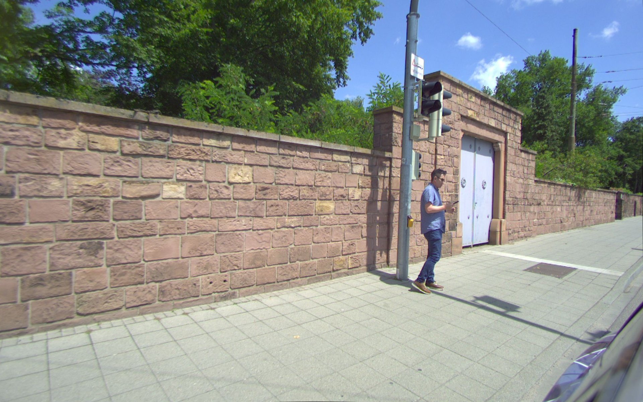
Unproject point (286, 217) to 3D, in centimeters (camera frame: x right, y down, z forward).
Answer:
(-44, 29, 477)

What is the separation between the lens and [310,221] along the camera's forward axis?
5044 millimetres

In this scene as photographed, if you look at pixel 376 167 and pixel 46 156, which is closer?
pixel 46 156

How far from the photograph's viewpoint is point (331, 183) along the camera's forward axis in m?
5.29

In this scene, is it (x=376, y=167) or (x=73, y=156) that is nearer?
(x=73, y=156)

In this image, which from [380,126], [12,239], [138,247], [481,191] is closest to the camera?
[12,239]

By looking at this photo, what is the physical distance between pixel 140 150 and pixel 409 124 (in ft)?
12.9

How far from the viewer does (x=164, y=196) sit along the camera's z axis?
3.71 m

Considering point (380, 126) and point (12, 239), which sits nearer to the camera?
point (12, 239)

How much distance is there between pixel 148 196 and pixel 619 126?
6513cm

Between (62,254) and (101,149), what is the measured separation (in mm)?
1015

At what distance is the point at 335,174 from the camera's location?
5375 mm

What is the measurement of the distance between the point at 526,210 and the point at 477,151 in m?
3.38

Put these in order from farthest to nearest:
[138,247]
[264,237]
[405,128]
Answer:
[405,128] > [264,237] > [138,247]

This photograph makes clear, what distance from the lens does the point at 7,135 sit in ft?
9.36

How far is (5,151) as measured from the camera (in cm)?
286

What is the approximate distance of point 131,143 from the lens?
3429 mm

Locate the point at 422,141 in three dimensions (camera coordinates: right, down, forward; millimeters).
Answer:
(2161, -1095, 6855)

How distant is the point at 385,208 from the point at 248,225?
2.84m

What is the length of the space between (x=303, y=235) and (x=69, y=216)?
285cm

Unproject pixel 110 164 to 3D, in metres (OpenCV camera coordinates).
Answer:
(-2.07, -0.31, 3.34)

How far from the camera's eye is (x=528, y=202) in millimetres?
10904

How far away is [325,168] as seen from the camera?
521 cm
